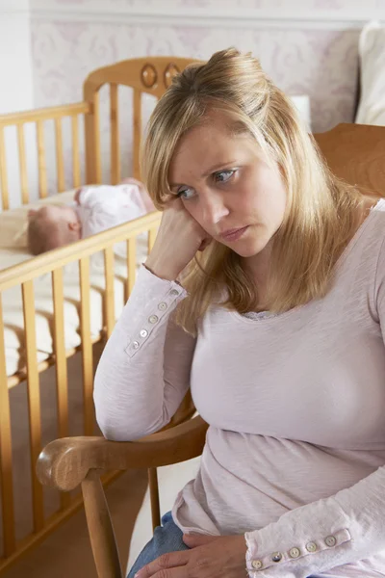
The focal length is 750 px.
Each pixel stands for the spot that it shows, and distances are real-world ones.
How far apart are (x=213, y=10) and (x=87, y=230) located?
1.01m

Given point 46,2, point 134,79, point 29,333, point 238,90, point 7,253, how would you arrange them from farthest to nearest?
point 46,2 → point 134,79 → point 7,253 → point 29,333 → point 238,90

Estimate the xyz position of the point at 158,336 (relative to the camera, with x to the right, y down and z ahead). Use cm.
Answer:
(-5, 7, 107)

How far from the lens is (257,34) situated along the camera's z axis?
2615 millimetres

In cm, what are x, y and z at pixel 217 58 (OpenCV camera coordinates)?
(3, -29, 96)

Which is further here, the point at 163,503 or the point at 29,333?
the point at 29,333

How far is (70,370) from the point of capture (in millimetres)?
2438

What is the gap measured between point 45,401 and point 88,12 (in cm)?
159

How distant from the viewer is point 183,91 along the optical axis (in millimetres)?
962

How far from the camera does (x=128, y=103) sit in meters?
3.00

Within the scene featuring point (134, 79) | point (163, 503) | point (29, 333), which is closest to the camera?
point (163, 503)

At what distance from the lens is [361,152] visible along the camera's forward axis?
1392mm

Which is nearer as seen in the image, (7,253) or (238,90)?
(238,90)

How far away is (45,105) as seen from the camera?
3.24 m

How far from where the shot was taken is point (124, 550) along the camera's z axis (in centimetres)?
182

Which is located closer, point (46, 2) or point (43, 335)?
point (43, 335)

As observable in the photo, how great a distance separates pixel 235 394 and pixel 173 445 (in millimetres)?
196

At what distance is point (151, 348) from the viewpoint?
3.51 feet

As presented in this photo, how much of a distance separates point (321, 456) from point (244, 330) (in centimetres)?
20

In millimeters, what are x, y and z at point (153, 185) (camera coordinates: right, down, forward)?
(-52, -137, 998)

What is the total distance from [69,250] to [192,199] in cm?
59

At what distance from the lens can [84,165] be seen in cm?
322

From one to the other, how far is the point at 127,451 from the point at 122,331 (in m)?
0.19
